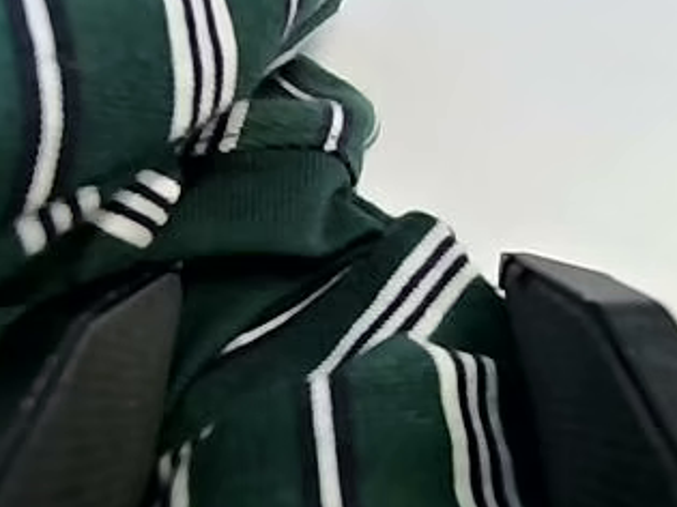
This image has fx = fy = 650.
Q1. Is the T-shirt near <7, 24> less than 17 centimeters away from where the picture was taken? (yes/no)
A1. Yes

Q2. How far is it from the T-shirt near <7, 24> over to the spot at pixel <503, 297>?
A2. 7.8 centimeters

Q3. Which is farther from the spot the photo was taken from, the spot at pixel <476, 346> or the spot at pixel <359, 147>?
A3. The spot at pixel <359, 147>

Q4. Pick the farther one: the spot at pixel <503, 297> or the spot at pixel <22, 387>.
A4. The spot at pixel <503, 297>

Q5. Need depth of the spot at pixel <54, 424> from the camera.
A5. 6.5 centimeters

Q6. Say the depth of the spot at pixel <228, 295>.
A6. 9.8 centimeters

